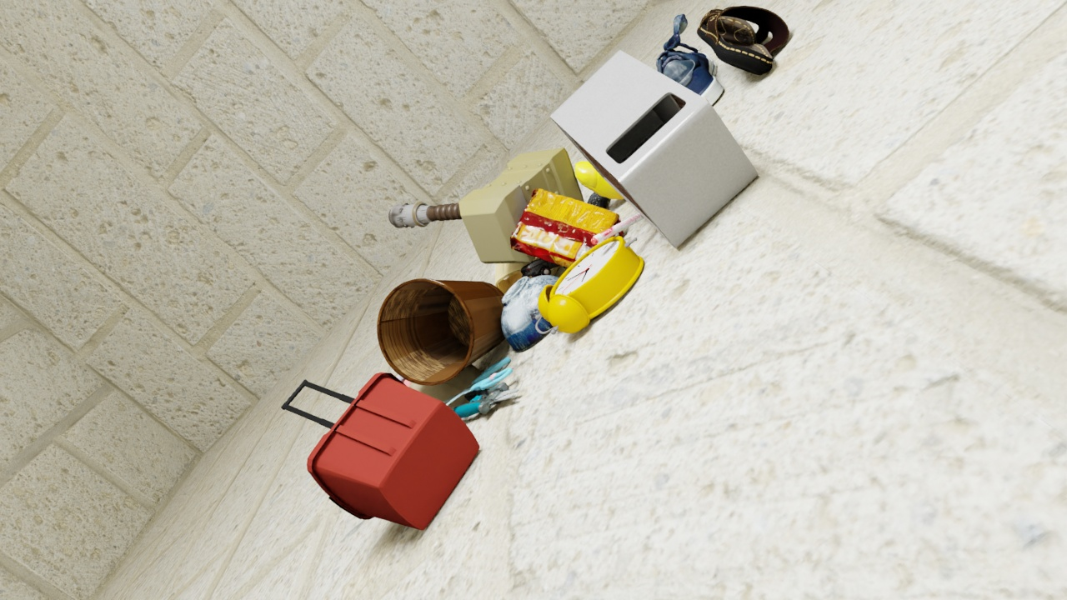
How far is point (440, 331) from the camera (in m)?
0.944
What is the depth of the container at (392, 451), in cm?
85.1
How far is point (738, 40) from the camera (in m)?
1.093
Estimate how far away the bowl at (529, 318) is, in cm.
99.7
